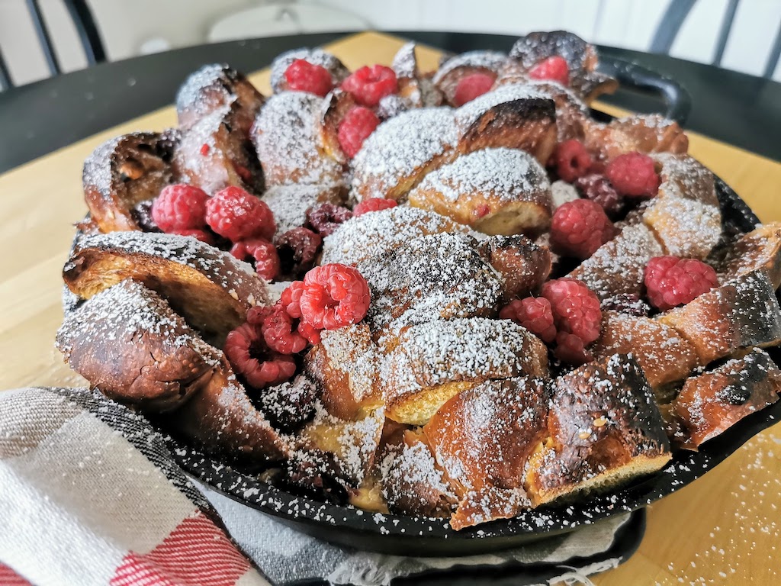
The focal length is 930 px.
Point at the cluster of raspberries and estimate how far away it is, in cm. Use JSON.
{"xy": [295, 323], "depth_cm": 28.1}
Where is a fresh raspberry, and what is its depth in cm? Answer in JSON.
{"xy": [677, 281], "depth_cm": 29.6}
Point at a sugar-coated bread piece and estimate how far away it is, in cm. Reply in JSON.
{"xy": [170, 275], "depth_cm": 27.8}
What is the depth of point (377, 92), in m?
0.373
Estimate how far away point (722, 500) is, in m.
0.308
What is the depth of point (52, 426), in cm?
25.3
